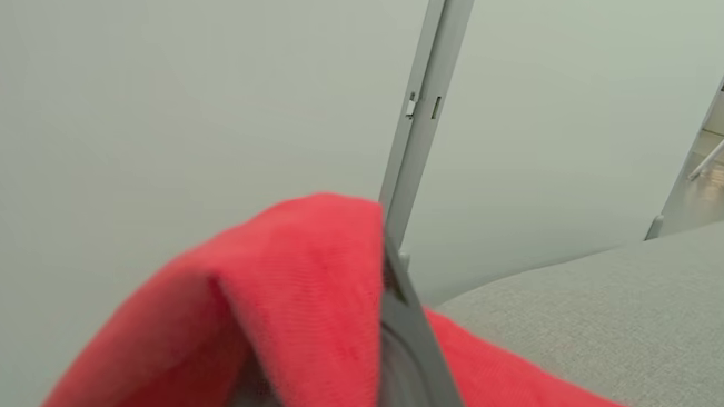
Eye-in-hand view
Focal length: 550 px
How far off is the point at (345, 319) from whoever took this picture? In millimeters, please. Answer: 74 mm
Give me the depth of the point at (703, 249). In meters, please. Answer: 0.860 m
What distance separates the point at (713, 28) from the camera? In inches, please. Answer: 47.4 in
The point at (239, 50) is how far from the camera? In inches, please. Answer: 22.6 in
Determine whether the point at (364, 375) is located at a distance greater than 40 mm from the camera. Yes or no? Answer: yes
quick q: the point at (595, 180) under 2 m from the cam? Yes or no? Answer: yes
